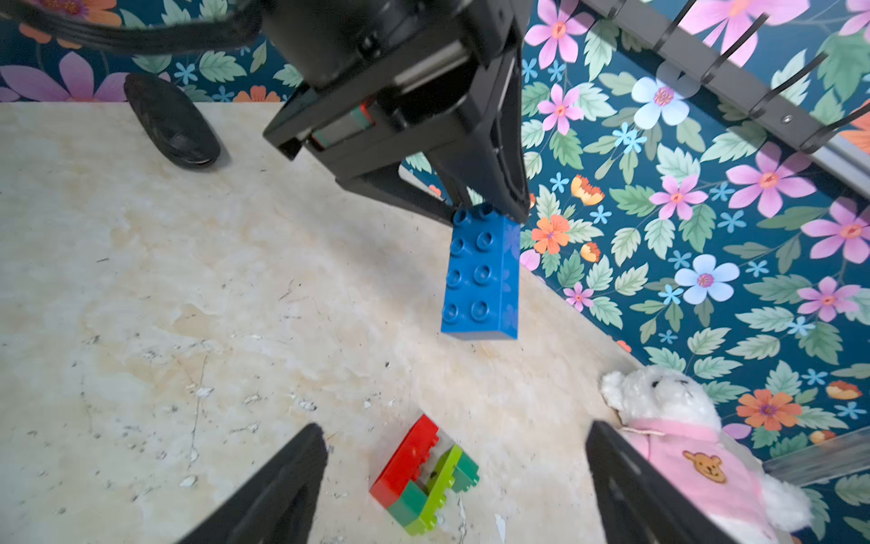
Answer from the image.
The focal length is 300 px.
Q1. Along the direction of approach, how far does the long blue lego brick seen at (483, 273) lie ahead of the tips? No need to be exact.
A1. Approximately 0.06 metres

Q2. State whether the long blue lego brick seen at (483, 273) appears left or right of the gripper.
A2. Right

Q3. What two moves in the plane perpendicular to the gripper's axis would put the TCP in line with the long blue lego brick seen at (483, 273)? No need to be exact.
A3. Right: 0.02 metres, then up: 0.02 metres

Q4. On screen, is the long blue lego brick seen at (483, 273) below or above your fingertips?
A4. Above

